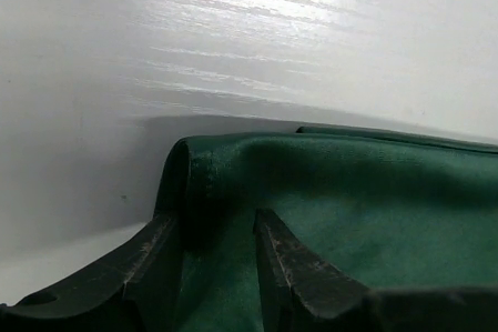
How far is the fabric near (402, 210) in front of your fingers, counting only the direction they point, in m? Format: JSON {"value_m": 0.036}
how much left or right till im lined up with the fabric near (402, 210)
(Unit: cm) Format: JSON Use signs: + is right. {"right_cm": 8.7}
